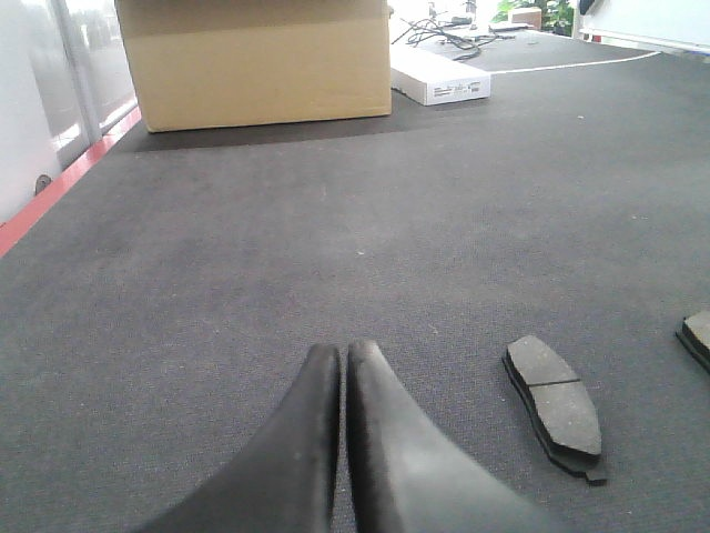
camera depth of point (x=335, y=181) (inches): 28.6
point (x=38, y=160) depth (inches): 32.3
range to point (x=66, y=384) (inches): 15.3
additional distance point (x=586, y=131) beyond point (x=620, y=509) (inches): 22.7
depth reading for point (x=617, y=330) (inches): 15.7
